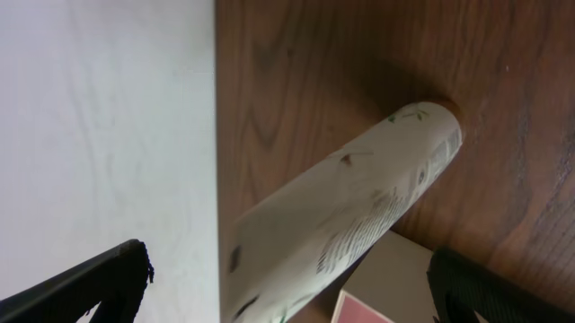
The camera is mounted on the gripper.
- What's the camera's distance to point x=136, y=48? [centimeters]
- 28.2cm.
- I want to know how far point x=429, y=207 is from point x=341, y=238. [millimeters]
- 179mm.
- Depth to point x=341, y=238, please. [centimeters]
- 10.5cm.
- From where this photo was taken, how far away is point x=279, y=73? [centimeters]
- 30.5cm.
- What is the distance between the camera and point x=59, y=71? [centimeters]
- 24.1cm.
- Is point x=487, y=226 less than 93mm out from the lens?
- Nope.
